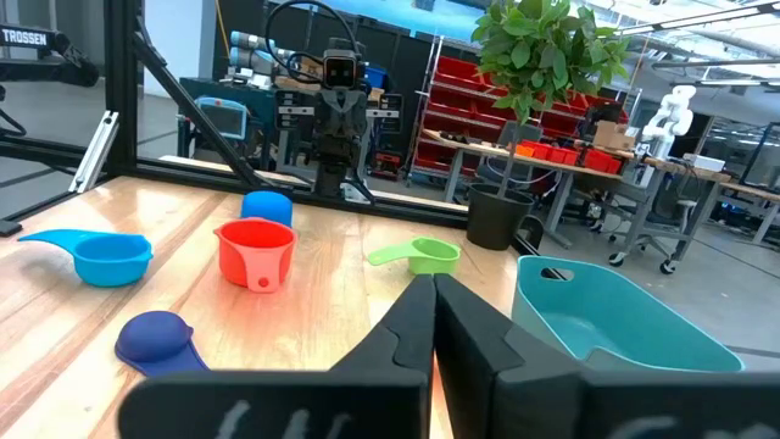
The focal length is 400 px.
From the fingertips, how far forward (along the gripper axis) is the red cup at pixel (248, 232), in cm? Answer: Approx. 33.6 centimetres.
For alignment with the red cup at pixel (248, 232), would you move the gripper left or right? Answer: That's left.
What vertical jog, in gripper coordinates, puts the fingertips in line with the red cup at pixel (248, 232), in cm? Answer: It's 11.8 centimetres down.
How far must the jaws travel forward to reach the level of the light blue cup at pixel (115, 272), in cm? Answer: Looks like 23.7 centimetres.
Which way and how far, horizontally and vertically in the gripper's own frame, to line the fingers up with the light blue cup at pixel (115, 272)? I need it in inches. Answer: Shift 10.9 inches left and 4.7 inches down.
